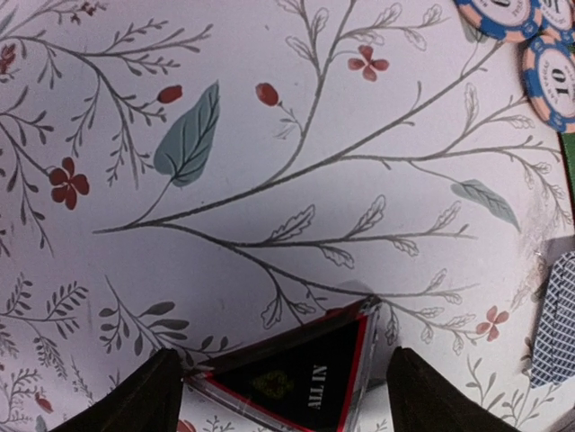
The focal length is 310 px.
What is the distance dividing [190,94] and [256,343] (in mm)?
81

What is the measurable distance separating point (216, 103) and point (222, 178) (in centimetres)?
2.3

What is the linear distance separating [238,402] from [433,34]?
0.467 feet

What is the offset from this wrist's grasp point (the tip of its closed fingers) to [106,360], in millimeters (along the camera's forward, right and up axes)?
(2, -70, -6)

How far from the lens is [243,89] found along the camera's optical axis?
0.284ft

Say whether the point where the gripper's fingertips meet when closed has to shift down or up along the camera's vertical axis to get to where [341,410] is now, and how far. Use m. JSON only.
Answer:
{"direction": "down", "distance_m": 0.018}

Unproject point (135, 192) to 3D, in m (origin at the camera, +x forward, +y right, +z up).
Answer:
(0.090, -0.048, 0.006)

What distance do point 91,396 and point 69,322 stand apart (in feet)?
0.12

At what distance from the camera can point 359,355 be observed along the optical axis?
0.09 metres

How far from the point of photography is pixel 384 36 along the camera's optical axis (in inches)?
3.31

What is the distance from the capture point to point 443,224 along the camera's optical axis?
8.9cm

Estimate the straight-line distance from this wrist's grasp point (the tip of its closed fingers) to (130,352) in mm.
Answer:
57

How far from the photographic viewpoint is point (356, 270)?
0.09m

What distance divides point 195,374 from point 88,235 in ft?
0.20

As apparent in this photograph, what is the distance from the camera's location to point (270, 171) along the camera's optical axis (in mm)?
89

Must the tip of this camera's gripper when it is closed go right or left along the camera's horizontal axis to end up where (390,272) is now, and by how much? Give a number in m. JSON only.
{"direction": "right", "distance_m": 0.033}

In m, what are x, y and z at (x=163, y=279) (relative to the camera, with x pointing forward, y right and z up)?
(0.092, -0.039, -0.022)

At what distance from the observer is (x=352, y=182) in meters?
0.09

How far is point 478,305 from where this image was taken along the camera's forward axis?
0.09m

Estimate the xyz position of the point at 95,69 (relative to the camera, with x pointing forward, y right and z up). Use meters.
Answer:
(0.086, -0.067, 0.050)

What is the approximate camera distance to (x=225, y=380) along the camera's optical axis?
0.297 feet

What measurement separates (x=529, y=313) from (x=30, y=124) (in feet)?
0.69
